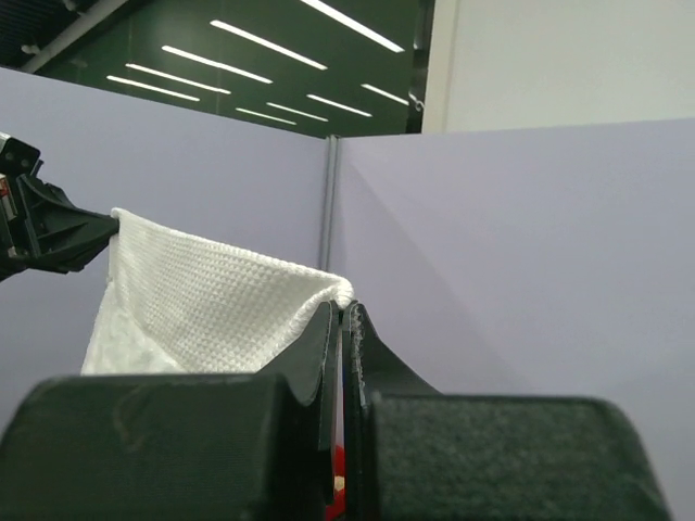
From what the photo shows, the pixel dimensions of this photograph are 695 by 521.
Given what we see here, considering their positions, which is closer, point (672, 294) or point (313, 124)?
point (672, 294)

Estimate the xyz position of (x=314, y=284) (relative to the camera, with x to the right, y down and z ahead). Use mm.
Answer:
(-15, 11, 180)

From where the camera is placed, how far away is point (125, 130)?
0.845 m

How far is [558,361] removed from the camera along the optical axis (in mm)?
789

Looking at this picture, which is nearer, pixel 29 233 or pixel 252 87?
pixel 29 233

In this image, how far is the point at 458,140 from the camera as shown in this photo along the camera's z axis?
0.918m

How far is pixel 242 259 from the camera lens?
21.5 centimetres

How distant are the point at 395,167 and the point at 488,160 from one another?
238mm

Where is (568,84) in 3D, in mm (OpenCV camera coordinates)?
(599, -481, 1151)

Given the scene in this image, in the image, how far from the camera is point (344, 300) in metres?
0.147

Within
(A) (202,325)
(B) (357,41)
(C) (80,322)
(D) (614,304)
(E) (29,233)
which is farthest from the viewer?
(B) (357,41)

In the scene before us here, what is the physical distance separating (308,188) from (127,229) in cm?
81.7

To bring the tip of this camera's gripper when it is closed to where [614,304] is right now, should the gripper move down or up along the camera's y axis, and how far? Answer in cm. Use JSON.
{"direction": "down", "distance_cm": 5.8}

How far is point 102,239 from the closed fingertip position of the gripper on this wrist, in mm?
376

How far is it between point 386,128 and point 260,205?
71.73 inches

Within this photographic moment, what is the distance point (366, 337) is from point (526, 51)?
1.394 meters

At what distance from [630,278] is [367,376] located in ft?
2.561

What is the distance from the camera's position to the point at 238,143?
100.9 cm

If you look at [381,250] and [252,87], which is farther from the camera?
[252,87]

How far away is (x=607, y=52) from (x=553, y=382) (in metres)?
0.865

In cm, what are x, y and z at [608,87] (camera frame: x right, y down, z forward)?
(66.6, -44.3, 108.0)

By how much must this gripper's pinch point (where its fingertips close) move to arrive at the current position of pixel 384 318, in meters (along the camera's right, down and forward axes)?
(0.092, 0.129, 0.918)

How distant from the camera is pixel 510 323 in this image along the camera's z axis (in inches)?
33.45

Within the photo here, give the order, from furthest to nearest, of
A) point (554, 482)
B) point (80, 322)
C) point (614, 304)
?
point (80, 322), point (614, 304), point (554, 482)

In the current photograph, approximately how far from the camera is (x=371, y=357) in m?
0.093

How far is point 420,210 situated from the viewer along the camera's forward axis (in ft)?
3.247

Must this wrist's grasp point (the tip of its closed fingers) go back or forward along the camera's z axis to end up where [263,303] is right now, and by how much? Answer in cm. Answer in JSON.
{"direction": "forward", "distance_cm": 5.3}
